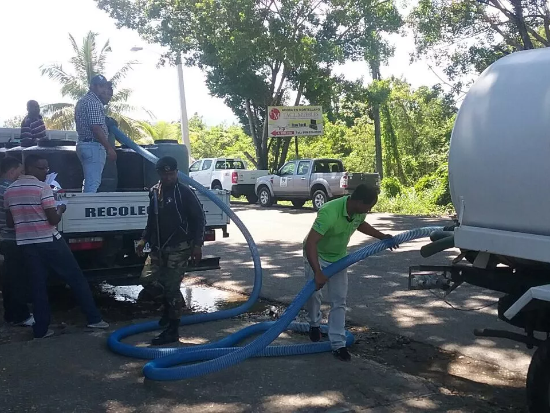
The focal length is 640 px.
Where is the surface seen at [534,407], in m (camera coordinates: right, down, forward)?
(1.52, 1.17, 3.65)

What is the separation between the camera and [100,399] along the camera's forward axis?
15.1 feet

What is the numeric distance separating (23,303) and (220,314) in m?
2.09

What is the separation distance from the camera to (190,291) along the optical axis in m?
8.82

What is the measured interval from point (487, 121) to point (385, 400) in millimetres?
2040

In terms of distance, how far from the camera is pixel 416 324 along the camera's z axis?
6.54 metres

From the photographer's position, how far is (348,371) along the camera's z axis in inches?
200

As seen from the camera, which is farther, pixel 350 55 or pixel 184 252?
pixel 350 55

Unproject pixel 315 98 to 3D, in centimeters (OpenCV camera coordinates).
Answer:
(169, -449, 2651)

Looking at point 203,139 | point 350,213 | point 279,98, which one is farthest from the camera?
point 203,139

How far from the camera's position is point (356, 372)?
5033 millimetres

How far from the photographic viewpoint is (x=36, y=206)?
6.16 meters

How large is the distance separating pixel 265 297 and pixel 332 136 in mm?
29578

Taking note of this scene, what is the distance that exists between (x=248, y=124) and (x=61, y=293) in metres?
20.7

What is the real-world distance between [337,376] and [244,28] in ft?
65.1

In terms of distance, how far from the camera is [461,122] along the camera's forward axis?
4.22 metres

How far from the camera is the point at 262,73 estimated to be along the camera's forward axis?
1013 inches

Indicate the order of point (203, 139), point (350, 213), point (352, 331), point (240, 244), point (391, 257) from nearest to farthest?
point (350, 213), point (352, 331), point (391, 257), point (240, 244), point (203, 139)

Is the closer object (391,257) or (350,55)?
(391,257)

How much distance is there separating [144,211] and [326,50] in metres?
17.7

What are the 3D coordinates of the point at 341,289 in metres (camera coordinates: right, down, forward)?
(0.56, 0.70, 5.37)

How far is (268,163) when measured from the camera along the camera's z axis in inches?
1146
